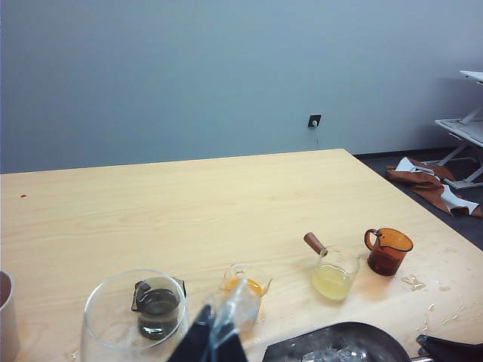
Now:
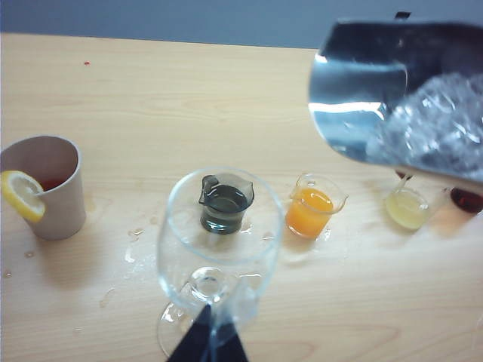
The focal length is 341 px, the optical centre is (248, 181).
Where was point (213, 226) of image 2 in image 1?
[150, 331]
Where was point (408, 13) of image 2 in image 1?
[319, 117]
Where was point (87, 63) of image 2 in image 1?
[23, 196]
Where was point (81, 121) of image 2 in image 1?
[17, 250]
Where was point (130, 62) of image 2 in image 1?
[66, 190]
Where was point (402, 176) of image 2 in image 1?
[319, 254]
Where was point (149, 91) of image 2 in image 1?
[84, 213]
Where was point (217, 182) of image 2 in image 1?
[149, 286]
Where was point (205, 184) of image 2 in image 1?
[137, 290]
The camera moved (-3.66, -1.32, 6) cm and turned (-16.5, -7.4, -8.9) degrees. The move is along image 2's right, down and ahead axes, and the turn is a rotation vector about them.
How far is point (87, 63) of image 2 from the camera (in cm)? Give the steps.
Same point in image 1: (23, 196)
Lens distortion: small
Corrected for the turn = (23, 196) rotated by (16.5, 7.4, 8.9) degrees = (82, 68)
Parallax in x = 82 - 87 = -5 px, too small to triangulate
Estimated depth ≈ 58.1 cm
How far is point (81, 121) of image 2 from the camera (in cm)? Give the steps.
Same point in image 1: (17, 250)
Lens distortion: small
Corrected for the turn = (17, 250) rotated by (16.5, 7.4, 8.9) degrees = (77, 119)
Parallax in x = 77 - 81 = -4 px, too small to triangulate
Estimated depth ≈ 49.2 cm
